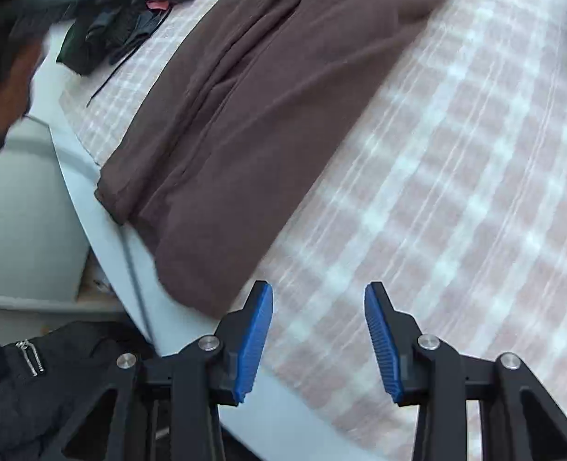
[request] Say which is more distant from the camera: the point at (479, 325) or the point at (133, 153).
[reply] the point at (133, 153)
[request] Now find how far the point at (349, 410) is from the point at (479, 325).
[reply] 11.2 centimetres
[request] How far does the camera sit from the point at (78, 205)?
[reply] 37.9 centimetres
[request] How far is the point at (553, 119) from where the picture was taken?
[reply] 13.4 centimetres
[request] From this vantage point, how far off is the point at (379, 394)?
[reply] 17.3 centimetres
[request] How much distance separates the camera from the point at (400, 114)?
[reply] 19.6 centimetres
[request] Say the depth of the point at (349, 410).
[reply] 18.0 centimetres
